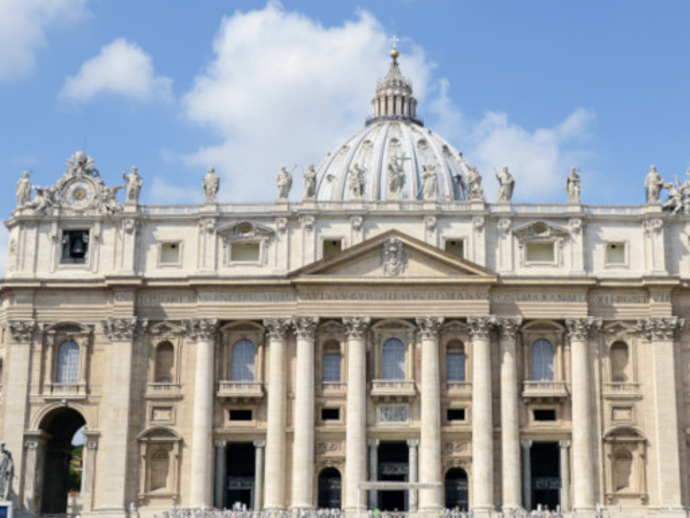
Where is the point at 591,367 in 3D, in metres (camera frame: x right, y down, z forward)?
(14.78, 6.55, 72.62)

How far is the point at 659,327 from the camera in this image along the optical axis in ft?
238

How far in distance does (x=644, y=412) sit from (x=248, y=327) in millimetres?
24434

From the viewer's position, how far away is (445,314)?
239ft

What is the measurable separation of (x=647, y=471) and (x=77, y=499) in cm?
3590

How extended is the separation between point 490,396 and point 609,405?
734 cm

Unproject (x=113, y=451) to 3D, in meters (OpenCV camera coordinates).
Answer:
(-13.52, 11.26, 71.96)

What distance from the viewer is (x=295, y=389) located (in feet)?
239

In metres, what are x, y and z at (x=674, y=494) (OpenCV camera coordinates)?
(19.15, 13.69, 70.02)

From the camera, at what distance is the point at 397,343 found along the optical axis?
73.8 m

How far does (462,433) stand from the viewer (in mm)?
71968

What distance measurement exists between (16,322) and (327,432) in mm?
19964

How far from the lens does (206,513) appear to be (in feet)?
223

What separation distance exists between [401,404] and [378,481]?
480cm

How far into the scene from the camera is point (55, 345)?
74989 millimetres

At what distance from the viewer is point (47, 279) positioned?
247ft

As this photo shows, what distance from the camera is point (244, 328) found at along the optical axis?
74531 millimetres

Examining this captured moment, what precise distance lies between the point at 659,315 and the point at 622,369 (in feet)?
13.1
